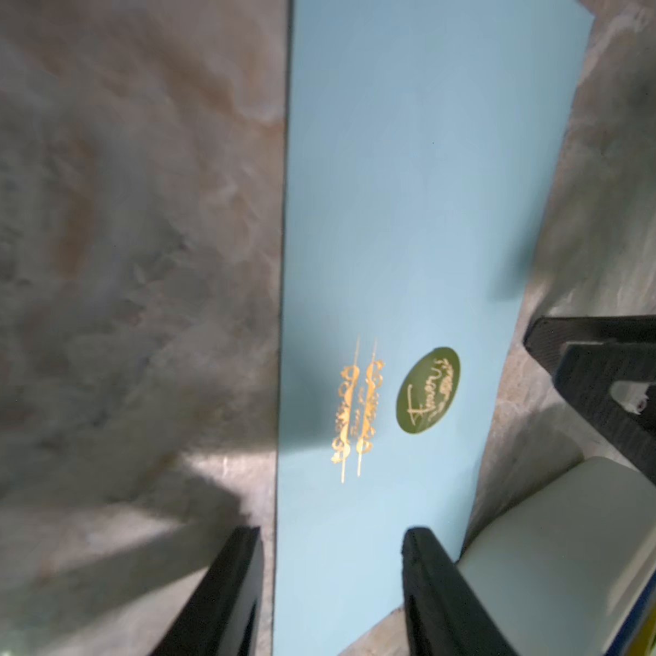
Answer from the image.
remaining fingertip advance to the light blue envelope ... 0.042 metres.
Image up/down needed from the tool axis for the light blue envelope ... Up.
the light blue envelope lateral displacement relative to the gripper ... Right by 0.025 metres.
